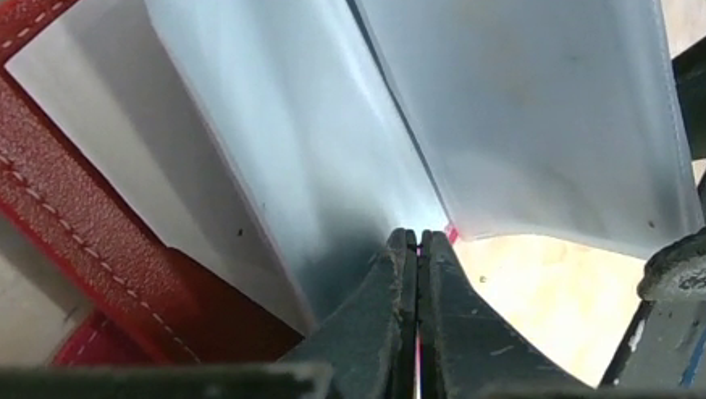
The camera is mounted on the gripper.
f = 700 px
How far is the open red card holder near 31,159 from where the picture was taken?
0.096 m
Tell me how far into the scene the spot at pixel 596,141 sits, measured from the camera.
0.123 m
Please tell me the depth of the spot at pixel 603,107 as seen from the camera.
0.117 m
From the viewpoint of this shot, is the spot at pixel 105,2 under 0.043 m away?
Nope
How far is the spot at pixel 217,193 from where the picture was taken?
0.120 m
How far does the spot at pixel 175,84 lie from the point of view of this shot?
0.114 m
